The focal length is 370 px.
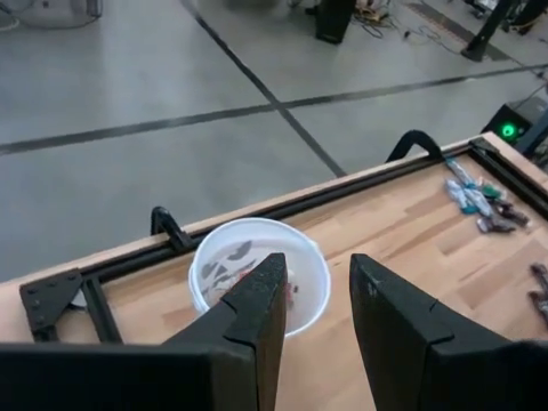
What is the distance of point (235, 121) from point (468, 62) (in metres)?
3.164

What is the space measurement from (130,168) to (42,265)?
23.85 inches

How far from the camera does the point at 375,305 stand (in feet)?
0.269

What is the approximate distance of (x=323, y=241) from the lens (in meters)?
0.592

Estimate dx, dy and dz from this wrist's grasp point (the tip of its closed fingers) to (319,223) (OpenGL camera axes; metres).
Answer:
(0.061, -0.009, -0.506)

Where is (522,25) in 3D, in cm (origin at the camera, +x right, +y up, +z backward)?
(352.1, 255.1, -507.0)

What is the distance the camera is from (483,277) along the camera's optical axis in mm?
620

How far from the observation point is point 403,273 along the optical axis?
584 mm

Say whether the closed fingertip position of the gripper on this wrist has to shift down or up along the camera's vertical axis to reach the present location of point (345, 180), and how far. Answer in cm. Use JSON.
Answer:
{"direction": "up", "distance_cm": 6.6}

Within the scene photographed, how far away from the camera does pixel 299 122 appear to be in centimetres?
240.3

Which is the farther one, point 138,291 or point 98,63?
point 98,63

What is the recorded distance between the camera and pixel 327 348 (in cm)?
47.0

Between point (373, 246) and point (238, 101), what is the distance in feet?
6.500

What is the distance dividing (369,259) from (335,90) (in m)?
2.890

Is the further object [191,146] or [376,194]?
[191,146]

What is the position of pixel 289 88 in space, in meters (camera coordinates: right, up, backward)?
(0.114, 0.847, -2.676)

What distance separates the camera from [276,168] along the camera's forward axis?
204.3cm

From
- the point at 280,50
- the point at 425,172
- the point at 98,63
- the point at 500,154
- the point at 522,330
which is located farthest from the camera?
the point at 280,50

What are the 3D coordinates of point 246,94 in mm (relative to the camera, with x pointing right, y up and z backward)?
(-185, 746, -2490)

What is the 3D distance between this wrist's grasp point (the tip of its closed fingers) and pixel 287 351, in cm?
38.4

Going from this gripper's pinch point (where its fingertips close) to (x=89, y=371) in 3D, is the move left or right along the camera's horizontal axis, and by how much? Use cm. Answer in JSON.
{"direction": "left", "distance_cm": 3.2}

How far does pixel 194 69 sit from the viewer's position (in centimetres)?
255.0

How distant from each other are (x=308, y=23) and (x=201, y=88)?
1783 mm

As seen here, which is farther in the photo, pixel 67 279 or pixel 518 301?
pixel 518 301

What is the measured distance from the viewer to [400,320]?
6.9cm

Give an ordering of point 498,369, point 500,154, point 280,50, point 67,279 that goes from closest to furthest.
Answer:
1. point 498,369
2. point 67,279
3. point 500,154
4. point 280,50

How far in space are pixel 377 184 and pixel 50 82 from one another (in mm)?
2082
